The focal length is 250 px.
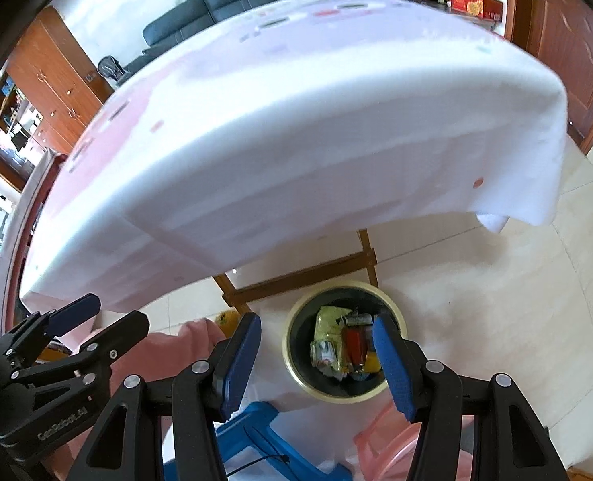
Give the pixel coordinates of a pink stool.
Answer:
(386, 444)

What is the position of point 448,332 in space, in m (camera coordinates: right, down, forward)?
(0.472, 0.284, 0.620)

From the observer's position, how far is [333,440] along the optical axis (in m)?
0.57

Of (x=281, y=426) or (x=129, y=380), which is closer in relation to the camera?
(x=129, y=380)

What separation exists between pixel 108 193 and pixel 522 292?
1.08 m

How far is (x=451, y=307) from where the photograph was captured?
651 mm

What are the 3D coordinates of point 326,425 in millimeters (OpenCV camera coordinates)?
(84, 572, 599)

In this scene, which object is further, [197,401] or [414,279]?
[414,279]

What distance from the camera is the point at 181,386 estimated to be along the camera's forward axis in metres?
0.07

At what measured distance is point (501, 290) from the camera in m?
0.62

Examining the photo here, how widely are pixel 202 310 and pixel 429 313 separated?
31.61 inches

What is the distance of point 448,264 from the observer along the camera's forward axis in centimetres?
70.9

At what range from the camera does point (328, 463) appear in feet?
1.74

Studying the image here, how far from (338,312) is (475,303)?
1.580 ft

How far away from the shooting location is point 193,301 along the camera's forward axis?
891 millimetres

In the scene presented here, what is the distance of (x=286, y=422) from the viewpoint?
630 mm

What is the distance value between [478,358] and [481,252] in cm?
37.0
